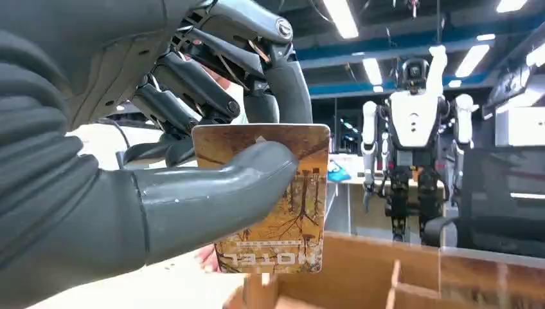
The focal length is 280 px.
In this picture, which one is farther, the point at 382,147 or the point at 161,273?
the point at 382,147

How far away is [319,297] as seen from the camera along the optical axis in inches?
8.18

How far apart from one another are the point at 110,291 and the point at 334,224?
8.200 ft

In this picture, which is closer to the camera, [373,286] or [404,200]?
[373,286]

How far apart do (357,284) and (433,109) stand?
172.2 centimetres

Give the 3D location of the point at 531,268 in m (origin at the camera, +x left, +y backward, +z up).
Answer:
(-0.123, -0.132, -0.053)

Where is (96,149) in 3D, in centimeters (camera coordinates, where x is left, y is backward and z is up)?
(30.0, -47.6, 1.1)

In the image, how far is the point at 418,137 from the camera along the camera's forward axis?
1648 millimetres

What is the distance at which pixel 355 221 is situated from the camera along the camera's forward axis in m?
2.601

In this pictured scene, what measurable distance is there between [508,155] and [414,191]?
72.7 cm

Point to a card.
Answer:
(282, 212)

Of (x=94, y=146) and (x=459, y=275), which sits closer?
(x=459, y=275)

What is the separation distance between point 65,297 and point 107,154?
227 millimetres

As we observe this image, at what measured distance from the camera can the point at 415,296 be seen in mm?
161

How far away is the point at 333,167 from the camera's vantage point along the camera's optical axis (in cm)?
264.4

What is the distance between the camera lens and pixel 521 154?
3.719 feet

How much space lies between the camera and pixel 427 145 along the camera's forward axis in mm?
1664

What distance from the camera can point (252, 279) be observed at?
20.5 cm
